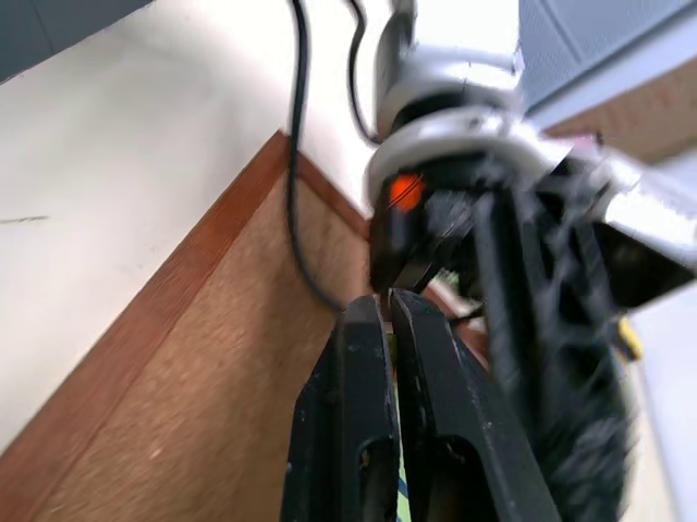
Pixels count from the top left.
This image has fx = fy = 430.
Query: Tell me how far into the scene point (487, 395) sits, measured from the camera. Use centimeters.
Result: approximately 6.5 centimetres
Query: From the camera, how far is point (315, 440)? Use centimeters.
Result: approximately 6.1 centimetres
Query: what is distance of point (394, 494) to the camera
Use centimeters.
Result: approximately 6.2 centimetres
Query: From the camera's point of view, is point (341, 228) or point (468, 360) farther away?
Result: point (341, 228)
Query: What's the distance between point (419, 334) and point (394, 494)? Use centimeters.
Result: approximately 2.5 centimetres
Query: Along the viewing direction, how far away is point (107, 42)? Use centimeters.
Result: approximately 20.6 centimetres
